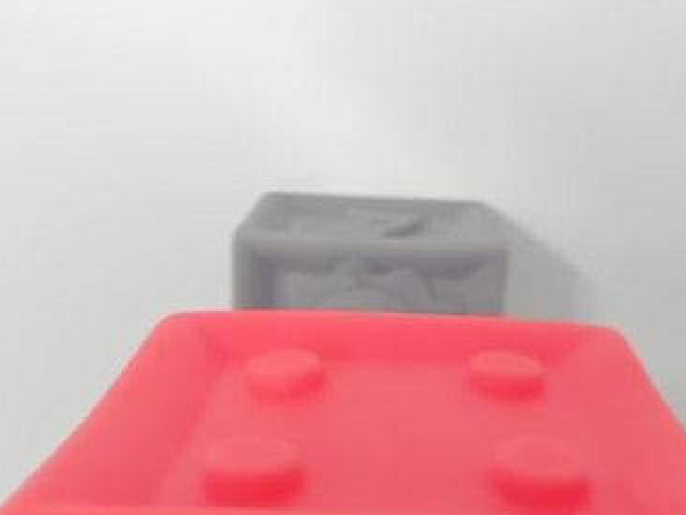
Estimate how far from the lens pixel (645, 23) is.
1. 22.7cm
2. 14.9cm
1
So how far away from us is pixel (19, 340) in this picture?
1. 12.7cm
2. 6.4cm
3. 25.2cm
3
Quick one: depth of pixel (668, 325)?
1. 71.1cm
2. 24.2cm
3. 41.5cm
2
